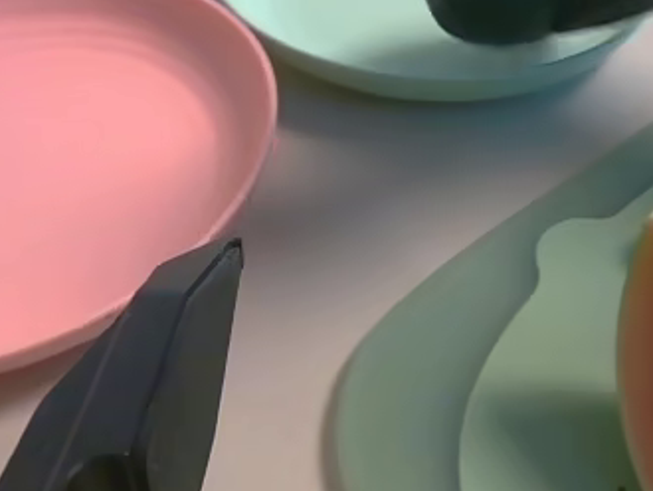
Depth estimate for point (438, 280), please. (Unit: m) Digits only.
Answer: 0.256
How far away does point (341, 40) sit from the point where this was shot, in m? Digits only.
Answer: 0.339
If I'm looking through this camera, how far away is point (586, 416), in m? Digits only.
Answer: 0.216
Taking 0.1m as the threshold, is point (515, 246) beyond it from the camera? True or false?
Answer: true
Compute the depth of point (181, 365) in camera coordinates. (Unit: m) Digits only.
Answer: 0.097
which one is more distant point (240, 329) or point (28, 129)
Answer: point (28, 129)
